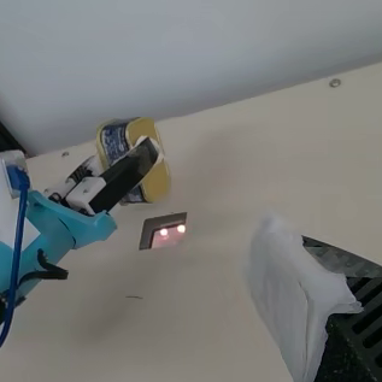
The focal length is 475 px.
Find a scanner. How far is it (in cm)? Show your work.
Position in the image: (163, 230)
Edge pixels: (141, 235), (186, 227)
Apparent size = √((186 - 141)² + (235 - 227)²) = 46 px
Physical size ≈ 6.3 cm
Depth = focal length × physical size / apparent size = 475 × 6.3 / 46 = 65.1 cm
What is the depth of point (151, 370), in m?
0.51
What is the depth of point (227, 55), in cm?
69.7
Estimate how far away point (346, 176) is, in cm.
53.0
